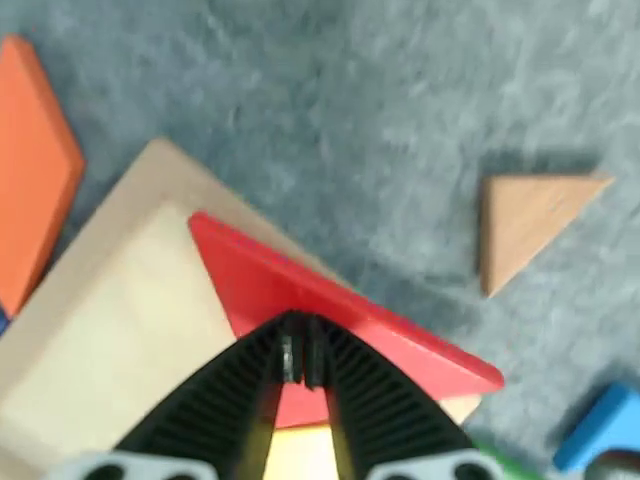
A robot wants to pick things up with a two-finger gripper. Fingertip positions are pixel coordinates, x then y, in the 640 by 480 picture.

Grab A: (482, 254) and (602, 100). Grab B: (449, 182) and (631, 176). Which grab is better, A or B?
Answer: B

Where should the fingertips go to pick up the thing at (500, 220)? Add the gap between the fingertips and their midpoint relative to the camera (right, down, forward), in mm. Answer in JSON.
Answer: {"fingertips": [[412, 238], [623, 244]], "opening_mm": 63, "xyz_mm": [55, 0, 132]}

